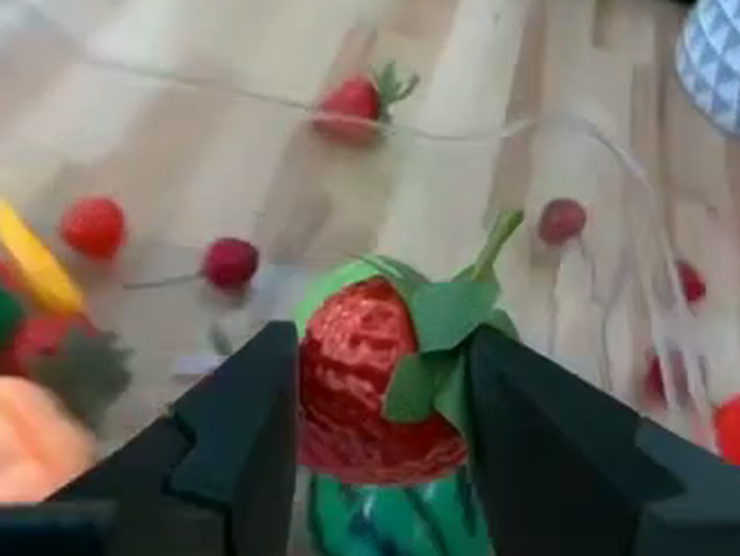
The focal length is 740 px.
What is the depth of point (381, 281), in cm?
11.0
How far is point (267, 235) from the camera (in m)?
0.33
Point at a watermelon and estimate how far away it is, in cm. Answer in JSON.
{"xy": [399, 536], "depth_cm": 20.2}
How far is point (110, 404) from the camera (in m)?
0.27
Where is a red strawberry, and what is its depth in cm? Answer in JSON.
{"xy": [363, 96], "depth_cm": 36.0}
